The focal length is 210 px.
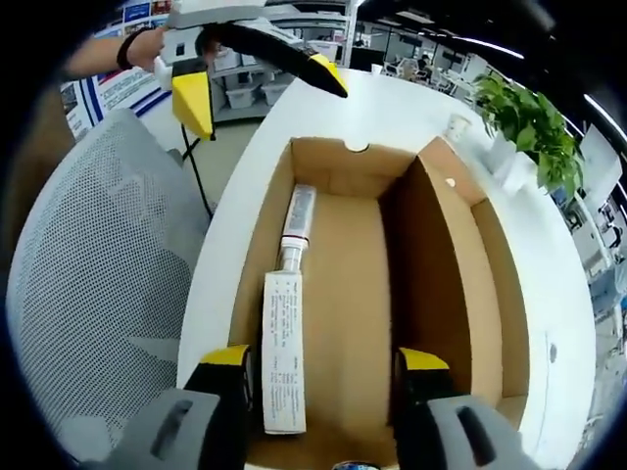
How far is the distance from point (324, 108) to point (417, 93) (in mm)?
730

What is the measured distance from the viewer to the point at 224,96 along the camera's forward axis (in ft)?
5.657

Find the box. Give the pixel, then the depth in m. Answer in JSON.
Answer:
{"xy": [353, 312], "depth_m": 0.199}

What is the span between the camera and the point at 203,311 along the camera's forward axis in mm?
189

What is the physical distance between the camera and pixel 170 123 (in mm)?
1156

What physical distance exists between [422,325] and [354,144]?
1.128ft

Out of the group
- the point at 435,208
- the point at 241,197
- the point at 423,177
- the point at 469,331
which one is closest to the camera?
the point at 469,331

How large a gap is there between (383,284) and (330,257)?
0.216 ft

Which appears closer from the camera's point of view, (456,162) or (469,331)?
(469,331)

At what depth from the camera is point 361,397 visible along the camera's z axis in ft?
0.514

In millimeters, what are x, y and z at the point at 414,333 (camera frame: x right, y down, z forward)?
(87, 76, 171)

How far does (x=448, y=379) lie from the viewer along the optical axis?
65mm

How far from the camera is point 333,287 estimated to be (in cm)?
21.1

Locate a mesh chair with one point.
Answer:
[99,295]

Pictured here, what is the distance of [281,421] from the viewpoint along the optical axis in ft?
0.314

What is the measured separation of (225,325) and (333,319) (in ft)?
0.361

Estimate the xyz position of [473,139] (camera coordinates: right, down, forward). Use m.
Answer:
(0.548, -0.415, 0.517)

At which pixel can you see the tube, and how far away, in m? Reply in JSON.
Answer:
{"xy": [297, 221], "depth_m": 0.219}

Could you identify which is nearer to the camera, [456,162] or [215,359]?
[215,359]

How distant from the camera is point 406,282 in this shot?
8.11 inches
